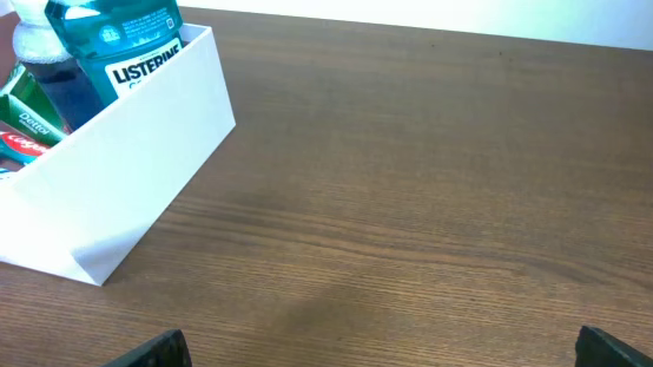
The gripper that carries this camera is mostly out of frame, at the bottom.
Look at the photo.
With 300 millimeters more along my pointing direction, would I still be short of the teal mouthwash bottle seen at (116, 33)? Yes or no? No.
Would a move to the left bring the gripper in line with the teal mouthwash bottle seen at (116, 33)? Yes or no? Yes.
